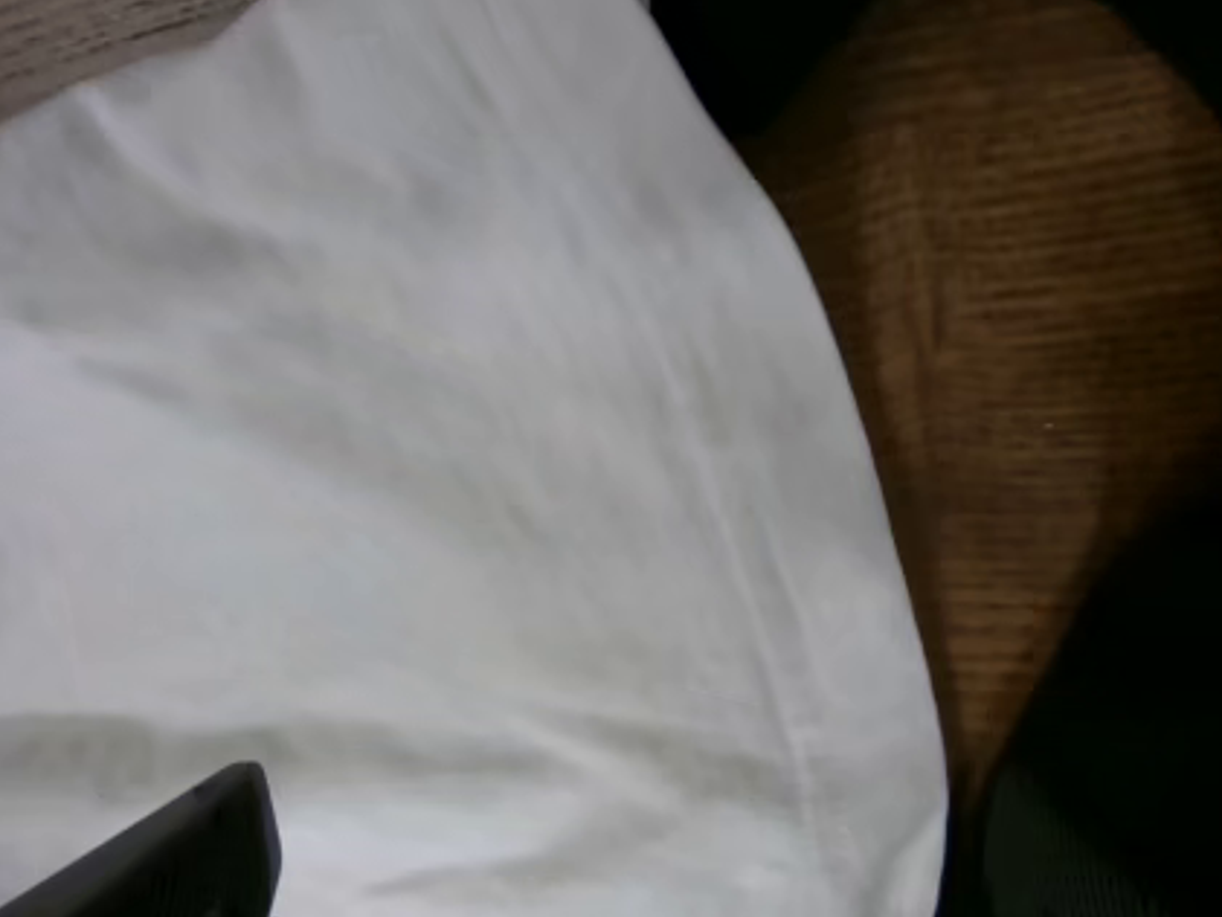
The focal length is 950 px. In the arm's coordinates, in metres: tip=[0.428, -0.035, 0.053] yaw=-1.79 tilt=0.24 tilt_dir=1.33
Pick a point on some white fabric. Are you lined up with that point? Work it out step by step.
White fabric: pixel (297, 430)
Spot straight below the gripper: (747, 531)
Gap right in the image ≈ -0.080 m
Gap up in the image ≈ 0.009 m
Image right, in the arm's axes = (cos(yaw), sin(yaw)) = (cos(-1.79), sin(-1.79)) = (-0.217, -0.976)
Image up, in the arm's axes = (-sin(yaw), cos(yaw)) = (0.976, -0.217)
Move = gap right × image right + gap up × image up = -0.080 × (-0.217, -0.976) + 0.009 × (0.976, -0.217) = (0.026, 0.076) m
Goal = tip + move = (0.428, -0.035) + (0.026, 0.076) = (0.454, 0.041) m
Length of the move = √(0.026² + 0.076²) = 0.080 m
Lined up (within 0.02 m)? 0.080 ≥ 0.02, so no
